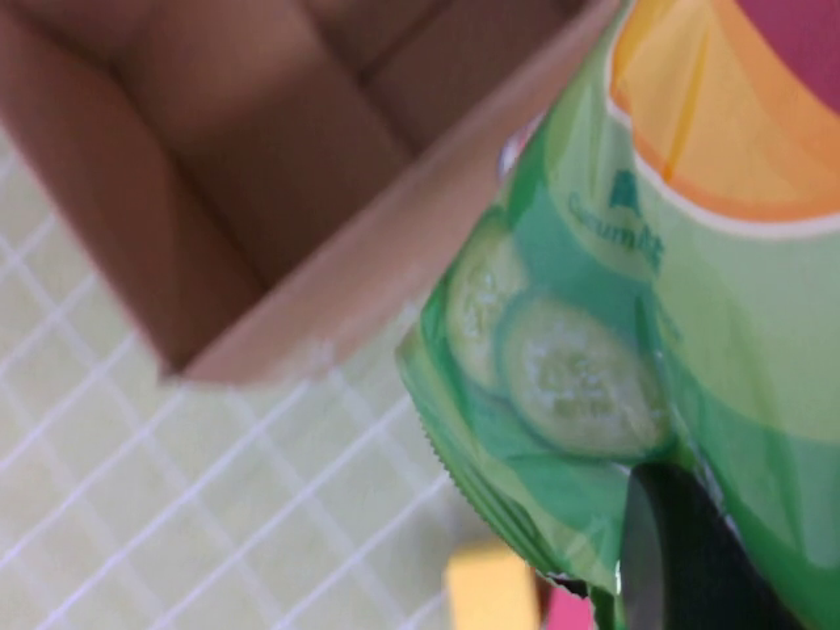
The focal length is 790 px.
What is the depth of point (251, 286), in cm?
38.3
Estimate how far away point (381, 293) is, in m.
0.336
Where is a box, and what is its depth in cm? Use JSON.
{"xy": [269, 169], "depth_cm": 40.2}
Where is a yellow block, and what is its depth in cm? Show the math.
Location: (491, 584)
Edge pixels: (449, 596), (535, 583)
Apparent size = √((535 − 449)² + (596 − 583)²) = 87 px
Physical size ≈ 3.8 cm
Depth = focal length × physical size / apparent size = 790 × 3.8 / 87 = 34.5 cm
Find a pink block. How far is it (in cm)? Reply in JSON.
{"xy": [575, 609], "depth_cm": 33.8}
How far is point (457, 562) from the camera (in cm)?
35.5
